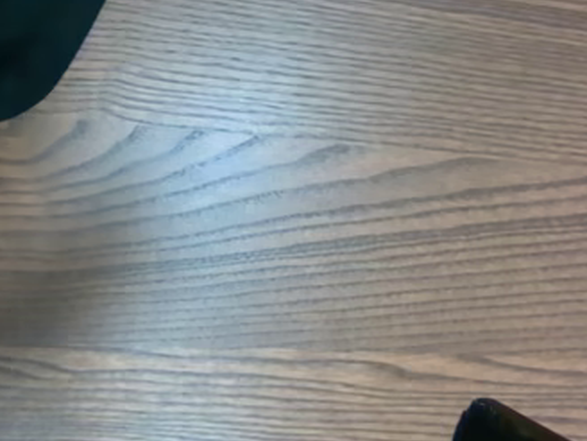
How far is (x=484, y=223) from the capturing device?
0.376 m

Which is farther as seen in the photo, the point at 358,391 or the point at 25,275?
the point at 358,391

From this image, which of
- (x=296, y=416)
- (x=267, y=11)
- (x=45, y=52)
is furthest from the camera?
(x=296, y=416)

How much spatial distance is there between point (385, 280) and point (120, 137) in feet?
0.572

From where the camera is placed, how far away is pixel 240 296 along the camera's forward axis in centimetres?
32.7

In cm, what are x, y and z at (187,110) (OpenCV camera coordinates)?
(-5.7, -5.9, 30.8)

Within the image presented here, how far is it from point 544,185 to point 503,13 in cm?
10.7

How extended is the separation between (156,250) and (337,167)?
0.113 meters

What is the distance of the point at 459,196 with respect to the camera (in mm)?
368

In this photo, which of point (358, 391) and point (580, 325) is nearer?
point (358, 391)

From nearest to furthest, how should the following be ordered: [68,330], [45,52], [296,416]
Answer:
[45,52] → [68,330] → [296,416]

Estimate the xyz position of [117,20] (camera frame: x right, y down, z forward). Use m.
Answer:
(-0.091, -0.104, 0.291)

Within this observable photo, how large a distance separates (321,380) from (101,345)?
0.130m

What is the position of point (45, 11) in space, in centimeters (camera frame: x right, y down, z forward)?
(-12.3, -10.4, 27.2)

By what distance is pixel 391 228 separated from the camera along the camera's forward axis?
35.5 cm

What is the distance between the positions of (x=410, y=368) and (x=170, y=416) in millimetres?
147

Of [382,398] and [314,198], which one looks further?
[382,398]

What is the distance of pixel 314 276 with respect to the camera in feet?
1.120

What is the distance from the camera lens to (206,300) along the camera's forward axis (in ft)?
1.052

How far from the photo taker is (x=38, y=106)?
281 mm

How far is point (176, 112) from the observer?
30.6 centimetres

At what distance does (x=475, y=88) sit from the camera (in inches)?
14.40

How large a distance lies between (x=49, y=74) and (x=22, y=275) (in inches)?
4.12
